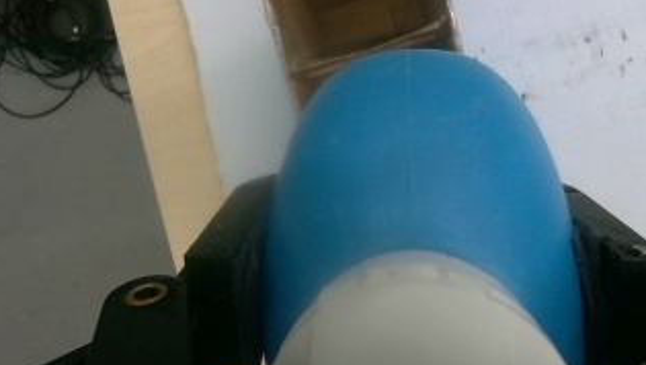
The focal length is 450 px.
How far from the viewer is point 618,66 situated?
0.38 m

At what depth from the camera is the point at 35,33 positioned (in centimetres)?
120.7

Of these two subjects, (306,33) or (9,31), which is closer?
(306,33)

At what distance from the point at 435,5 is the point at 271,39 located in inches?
7.87

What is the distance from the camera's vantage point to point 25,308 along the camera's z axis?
4.249 ft

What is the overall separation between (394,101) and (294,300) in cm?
4.0

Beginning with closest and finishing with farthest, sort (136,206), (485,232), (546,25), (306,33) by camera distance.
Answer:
(485,232) < (306,33) < (546,25) < (136,206)

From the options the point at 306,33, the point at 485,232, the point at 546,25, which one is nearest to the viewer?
the point at 485,232

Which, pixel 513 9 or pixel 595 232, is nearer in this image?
pixel 595 232

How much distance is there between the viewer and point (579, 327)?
74 mm

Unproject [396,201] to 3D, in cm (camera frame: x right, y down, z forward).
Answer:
(1.2, 0.3, 7.2)

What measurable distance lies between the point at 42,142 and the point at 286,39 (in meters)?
1.23

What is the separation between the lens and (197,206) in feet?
1.60

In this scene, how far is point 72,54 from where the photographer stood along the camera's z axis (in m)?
1.19

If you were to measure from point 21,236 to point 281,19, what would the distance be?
1306 millimetres

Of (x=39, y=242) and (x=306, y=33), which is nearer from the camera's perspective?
(x=306, y=33)

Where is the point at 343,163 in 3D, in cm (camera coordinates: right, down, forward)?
(0.4, -0.3, 7.9)

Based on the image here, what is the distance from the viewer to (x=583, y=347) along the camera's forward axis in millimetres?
75

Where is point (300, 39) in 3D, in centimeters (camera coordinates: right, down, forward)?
(-1.5, -9.9, 31.0)

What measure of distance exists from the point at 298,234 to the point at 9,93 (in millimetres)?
1494

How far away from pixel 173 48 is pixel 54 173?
0.97 m

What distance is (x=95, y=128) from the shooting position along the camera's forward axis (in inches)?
48.29

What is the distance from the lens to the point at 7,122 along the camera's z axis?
128.7cm
